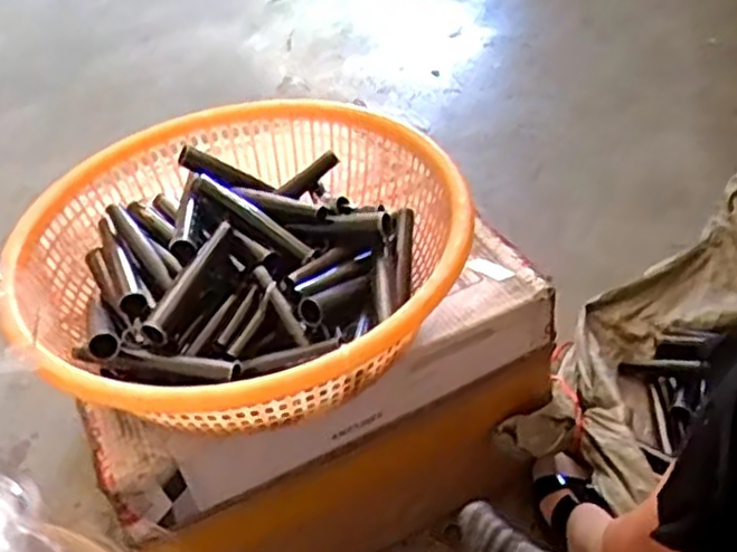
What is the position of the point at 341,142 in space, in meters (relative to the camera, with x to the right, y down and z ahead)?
(-0.028, -0.141, 0.827)

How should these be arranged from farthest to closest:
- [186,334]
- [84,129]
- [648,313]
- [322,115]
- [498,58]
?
[84,129] > [498,58] > [648,313] > [322,115] > [186,334]

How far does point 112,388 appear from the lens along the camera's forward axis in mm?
546

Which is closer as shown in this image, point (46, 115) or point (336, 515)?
point (336, 515)

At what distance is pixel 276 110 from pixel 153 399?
0.39 m

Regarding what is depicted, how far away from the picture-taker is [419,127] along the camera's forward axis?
149.2cm

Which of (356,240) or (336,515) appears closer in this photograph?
(356,240)

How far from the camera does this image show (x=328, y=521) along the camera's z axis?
86.0 centimetres

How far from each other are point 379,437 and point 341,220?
0.23 meters

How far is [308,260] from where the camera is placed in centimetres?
73.1

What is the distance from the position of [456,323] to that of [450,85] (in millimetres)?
974

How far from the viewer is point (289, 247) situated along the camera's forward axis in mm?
740

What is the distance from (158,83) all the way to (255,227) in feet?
3.40

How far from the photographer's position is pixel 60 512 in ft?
3.45

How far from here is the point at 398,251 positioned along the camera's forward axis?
0.75 metres

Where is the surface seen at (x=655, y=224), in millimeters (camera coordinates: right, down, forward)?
(455, -82, 1238)

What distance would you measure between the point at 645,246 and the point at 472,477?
0.60 meters

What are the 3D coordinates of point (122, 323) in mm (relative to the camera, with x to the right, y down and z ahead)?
(-221, 43, 703)

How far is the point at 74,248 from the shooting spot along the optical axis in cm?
78.5

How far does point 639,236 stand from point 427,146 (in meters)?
0.65

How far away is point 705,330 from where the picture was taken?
102.4 cm

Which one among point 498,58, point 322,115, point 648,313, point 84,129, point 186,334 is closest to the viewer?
point 186,334

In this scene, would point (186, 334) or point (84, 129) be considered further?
point (84, 129)
